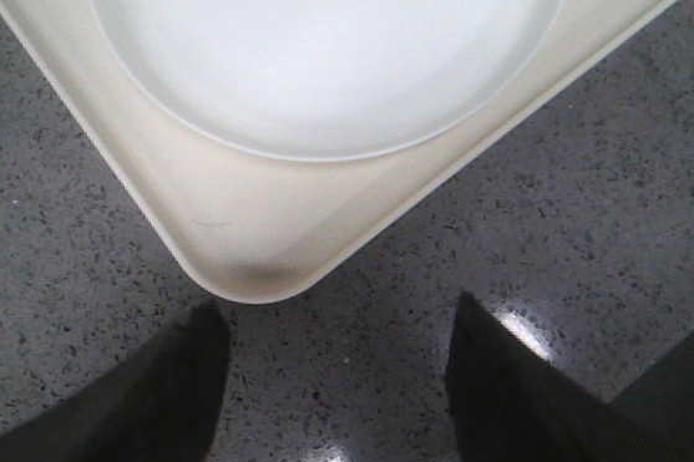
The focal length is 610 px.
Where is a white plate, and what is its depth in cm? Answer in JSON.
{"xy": [292, 49], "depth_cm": 24.3}
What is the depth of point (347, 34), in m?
0.242
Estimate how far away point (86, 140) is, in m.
0.246
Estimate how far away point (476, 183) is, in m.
0.228
